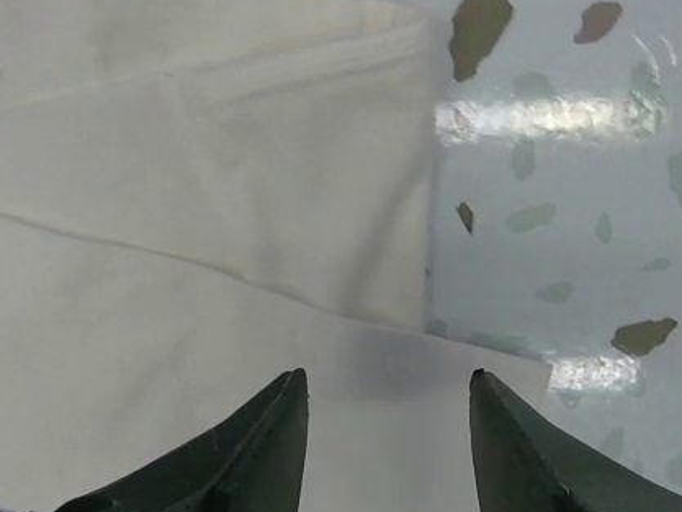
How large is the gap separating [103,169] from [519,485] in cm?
14.5

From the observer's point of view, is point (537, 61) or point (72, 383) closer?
point (537, 61)

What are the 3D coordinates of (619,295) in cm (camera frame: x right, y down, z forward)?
(8.2, 1.1, 18.3)

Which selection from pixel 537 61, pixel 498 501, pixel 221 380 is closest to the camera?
pixel 498 501

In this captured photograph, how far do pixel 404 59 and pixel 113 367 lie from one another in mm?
122

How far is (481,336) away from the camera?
0.187m

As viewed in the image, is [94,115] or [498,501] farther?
[94,115]

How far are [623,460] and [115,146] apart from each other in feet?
0.583

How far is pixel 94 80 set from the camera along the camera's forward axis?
0.596ft

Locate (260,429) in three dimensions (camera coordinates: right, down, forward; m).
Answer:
(-0.013, 0.028, 0.104)

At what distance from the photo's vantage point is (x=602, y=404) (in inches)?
7.44

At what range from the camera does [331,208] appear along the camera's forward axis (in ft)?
0.602

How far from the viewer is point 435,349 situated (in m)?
0.189

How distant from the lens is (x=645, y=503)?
0.069 metres

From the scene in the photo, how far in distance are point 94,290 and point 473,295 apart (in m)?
0.110

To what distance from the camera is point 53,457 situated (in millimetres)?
201

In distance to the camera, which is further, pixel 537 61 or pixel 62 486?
pixel 62 486

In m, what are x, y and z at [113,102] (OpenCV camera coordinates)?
(-0.061, -0.041, 0.182)

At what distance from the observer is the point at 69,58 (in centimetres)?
18.1

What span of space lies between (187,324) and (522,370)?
0.101 metres

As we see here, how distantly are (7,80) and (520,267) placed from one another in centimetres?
15.0

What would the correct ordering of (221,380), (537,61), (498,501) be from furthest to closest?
(221,380)
(537,61)
(498,501)

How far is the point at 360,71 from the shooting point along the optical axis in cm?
17.7
